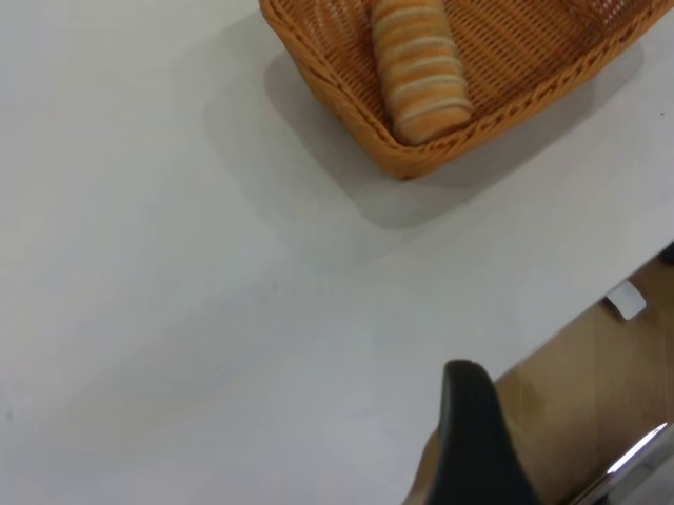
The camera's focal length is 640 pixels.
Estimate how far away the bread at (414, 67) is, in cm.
49.8
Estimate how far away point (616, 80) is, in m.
0.555
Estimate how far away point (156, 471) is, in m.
0.431
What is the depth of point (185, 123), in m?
0.540
